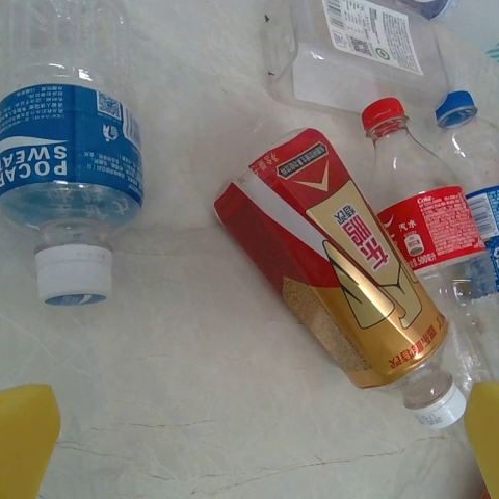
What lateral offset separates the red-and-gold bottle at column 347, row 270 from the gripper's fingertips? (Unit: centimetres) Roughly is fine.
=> 4 cm to the right or so.
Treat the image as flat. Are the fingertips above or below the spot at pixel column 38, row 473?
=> The fingertips appear above the spot at pixel column 38, row 473 in the image.
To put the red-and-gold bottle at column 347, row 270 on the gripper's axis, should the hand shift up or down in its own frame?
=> Go down.
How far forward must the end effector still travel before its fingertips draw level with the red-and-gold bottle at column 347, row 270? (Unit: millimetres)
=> Roughly 111 mm.
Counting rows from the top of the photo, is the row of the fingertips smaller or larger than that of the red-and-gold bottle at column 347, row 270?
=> The row number is larger for the fingertips.
